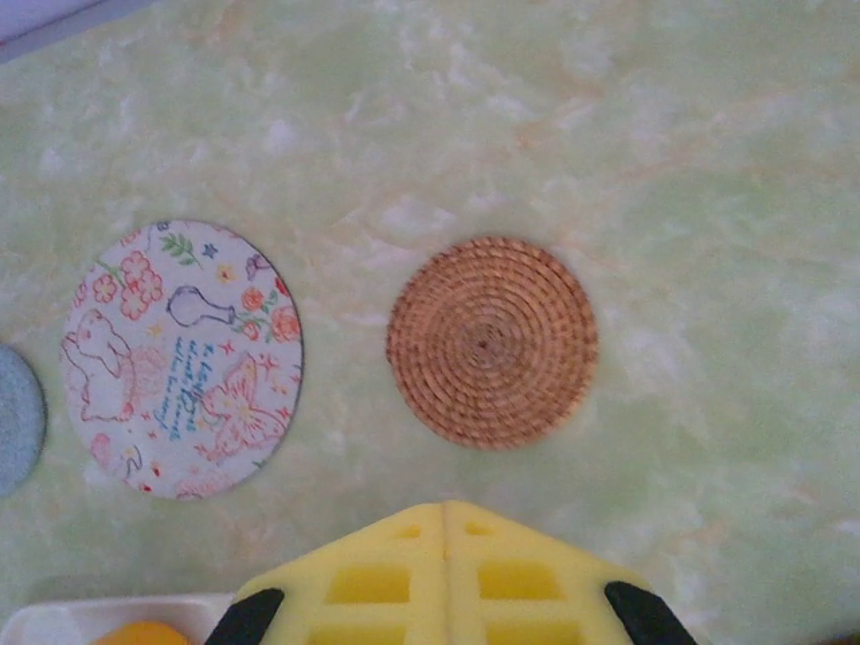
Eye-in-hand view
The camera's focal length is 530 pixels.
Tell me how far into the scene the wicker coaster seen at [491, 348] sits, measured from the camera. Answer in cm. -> 26.7 centimetres.
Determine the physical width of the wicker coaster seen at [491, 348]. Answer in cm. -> 10.6 centimetres.
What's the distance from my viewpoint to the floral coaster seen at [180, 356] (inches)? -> 12.7 inches.
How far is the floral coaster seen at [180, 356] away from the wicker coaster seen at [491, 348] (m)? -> 0.194 metres.
